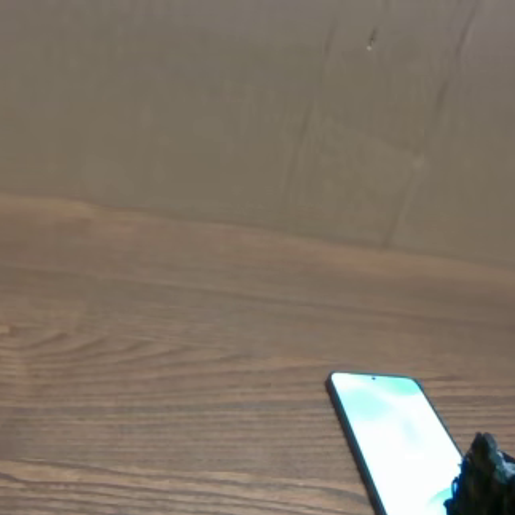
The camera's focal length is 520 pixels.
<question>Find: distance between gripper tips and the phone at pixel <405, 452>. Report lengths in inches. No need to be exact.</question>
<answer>11</answer>
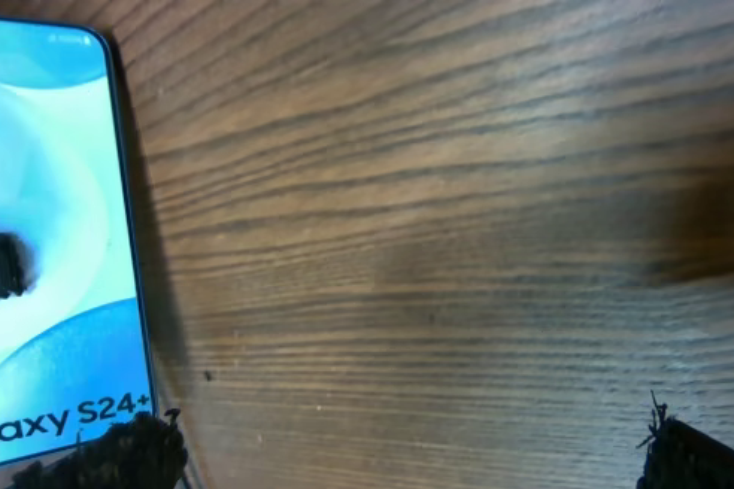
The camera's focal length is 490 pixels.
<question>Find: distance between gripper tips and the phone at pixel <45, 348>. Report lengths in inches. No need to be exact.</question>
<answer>6</answer>
